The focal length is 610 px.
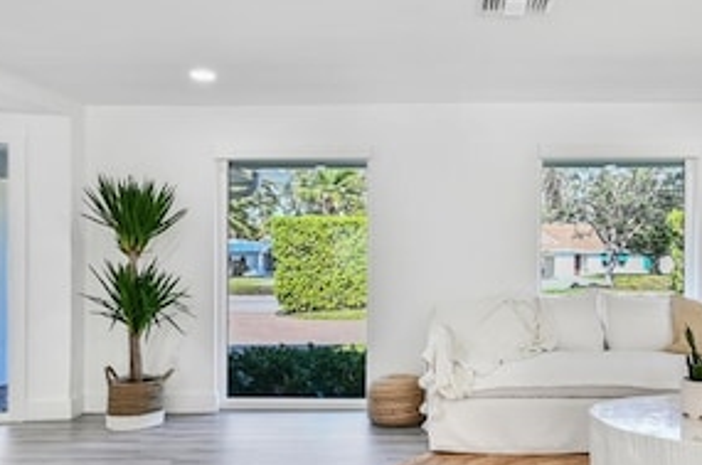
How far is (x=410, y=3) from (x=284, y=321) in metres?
2.87

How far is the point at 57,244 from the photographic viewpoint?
481 centimetres

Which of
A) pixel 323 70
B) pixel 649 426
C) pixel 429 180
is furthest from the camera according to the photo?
pixel 429 180

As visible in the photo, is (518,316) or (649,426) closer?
(649,426)

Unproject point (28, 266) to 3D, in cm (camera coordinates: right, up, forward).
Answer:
(-227, -28, 480)

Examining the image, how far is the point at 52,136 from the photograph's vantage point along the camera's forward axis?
4.88 meters

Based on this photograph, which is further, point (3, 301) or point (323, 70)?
point (3, 301)

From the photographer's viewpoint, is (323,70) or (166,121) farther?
(166,121)

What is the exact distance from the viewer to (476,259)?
15.2 feet

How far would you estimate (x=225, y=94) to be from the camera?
4597mm

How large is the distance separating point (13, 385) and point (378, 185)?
301 centimetres

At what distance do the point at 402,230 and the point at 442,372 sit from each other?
4.47 ft

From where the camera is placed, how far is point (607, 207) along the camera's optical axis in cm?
462

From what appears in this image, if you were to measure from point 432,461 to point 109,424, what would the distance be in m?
2.31

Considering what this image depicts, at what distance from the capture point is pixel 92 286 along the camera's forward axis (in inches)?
197

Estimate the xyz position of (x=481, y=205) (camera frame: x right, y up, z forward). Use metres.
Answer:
(1.04, 0.20, 4.65)

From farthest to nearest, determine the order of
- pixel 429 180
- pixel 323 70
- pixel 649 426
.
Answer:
1. pixel 429 180
2. pixel 323 70
3. pixel 649 426

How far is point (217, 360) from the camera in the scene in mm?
4912

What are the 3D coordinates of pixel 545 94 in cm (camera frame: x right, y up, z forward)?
(143, 98, 433)

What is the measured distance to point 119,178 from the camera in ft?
16.6

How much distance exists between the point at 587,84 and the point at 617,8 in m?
1.33

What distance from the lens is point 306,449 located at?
3.78m

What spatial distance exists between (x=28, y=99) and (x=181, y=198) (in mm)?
1146
